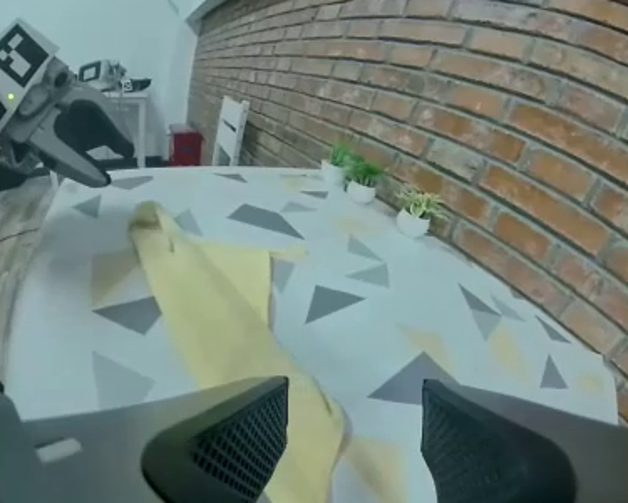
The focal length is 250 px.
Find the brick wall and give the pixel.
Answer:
[575, 91]

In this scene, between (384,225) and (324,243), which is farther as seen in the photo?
(384,225)

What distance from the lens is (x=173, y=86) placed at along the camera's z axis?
2.009 meters

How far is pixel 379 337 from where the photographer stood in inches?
8.91

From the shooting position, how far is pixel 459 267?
0.384 metres

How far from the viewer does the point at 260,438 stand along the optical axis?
0.079m

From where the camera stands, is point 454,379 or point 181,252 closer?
point 454,379

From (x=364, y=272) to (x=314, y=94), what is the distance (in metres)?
0.645

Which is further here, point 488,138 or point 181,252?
point 488,138

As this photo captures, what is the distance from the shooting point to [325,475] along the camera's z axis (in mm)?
121

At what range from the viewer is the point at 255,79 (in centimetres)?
101.4

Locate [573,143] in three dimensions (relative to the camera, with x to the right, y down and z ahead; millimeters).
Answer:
(378, -169, 239)

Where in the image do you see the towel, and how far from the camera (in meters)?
(213, 302), 0.225 meters

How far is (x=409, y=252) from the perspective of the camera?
392 millimetres

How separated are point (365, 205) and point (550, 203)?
0.353 m

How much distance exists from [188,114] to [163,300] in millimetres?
2661

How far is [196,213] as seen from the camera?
0.351 metres

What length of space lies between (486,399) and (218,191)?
1.490 feet

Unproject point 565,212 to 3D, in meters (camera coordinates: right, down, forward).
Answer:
(0.378, -0.064, 0.267)
